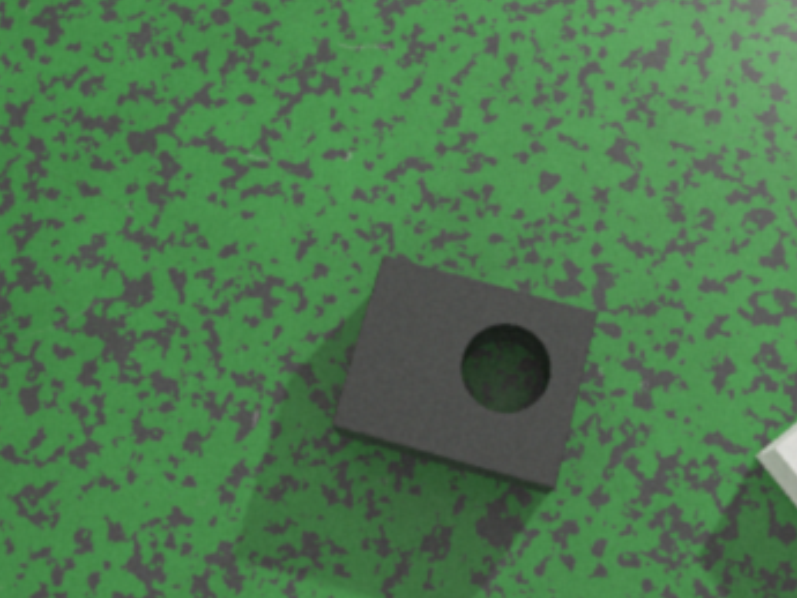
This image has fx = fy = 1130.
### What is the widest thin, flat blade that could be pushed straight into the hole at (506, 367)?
2.9 centimetres

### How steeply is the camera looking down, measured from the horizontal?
76 deg

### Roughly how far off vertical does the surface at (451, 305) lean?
90 deg

